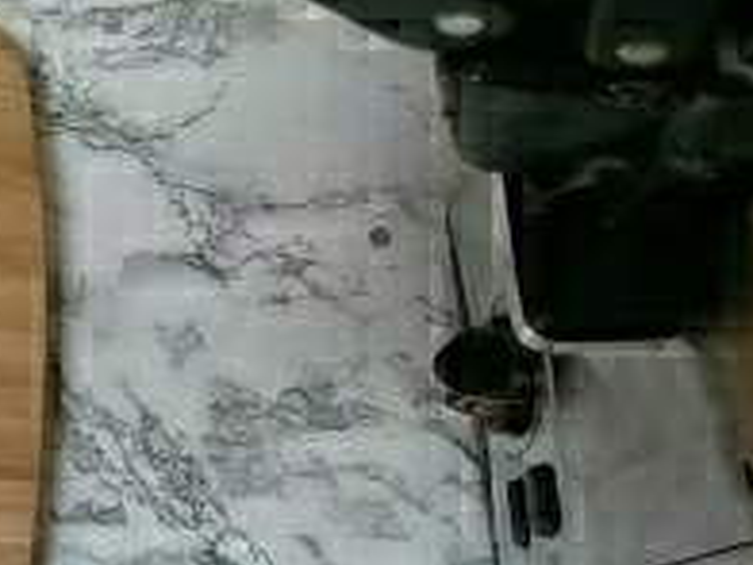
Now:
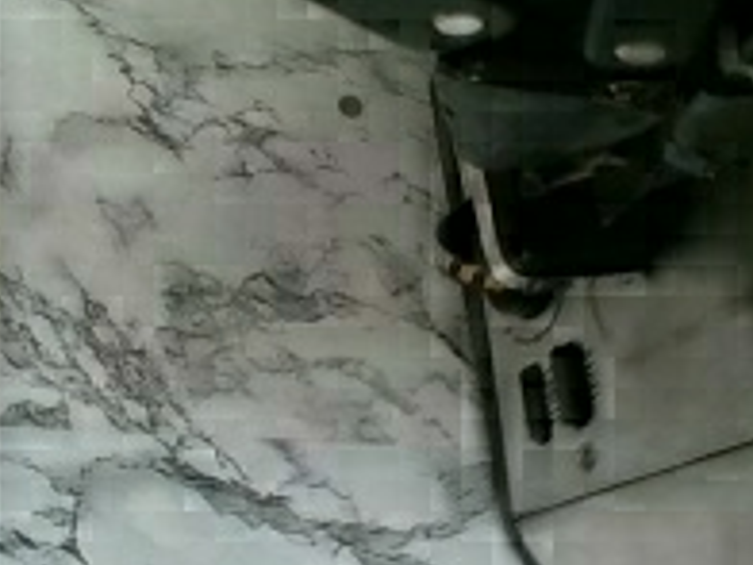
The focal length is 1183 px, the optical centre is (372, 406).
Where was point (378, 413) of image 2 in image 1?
[396, 512]
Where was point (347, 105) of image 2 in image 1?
[377, 236]
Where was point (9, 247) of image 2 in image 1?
[80, 370]
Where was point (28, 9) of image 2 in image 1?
[102, 164]
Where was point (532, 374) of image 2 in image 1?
[515, 488]
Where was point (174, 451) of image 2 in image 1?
[214, 545]
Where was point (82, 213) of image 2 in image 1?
[143, 338]
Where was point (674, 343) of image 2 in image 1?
[611, 477]
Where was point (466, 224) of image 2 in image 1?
[455, 359]
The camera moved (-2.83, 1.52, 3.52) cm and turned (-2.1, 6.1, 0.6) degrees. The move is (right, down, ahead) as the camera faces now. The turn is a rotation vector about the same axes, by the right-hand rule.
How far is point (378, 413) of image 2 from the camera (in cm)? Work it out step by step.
In image 1: (396, 512)
Lens distortion: small
With the camera's turn undone = (396, 512) rotated by (2.1, -6.1, -0.6) degrees = (271, 469)
Parallax in x = 271 - 378 = -107 px
Pixels from centre = 271 - 372 = -101 px
Depth = (focal length * move right - pixels from centre * move ahead) / parallax = (1183 * (-2.83) - (-101) * 3.52) / (-107) = (-3347.89 - (-355.52)) / (-107) = -2992.37 / (-107) = 28.0 cm
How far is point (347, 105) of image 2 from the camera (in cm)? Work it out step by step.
In image 1: (377, 236)
Lens distortion: small
With the camera's turn undone = (377, 236) rotated by (2.1, -6.1, -0.6) degrees = (248, 191)
Parallax in x = 248 - 347 = -99 px
Pixels from centre = 248 - 372 = -124 px
Depth = (focal length * move right - pixels from centre * move ahead) / parallax = (1183 * (-2.83) - (-124) * 3.52) / (-99) = (-3347.89 - (-436.48)) / (-99) = -2911.41 / (-99) = 29.4 cm
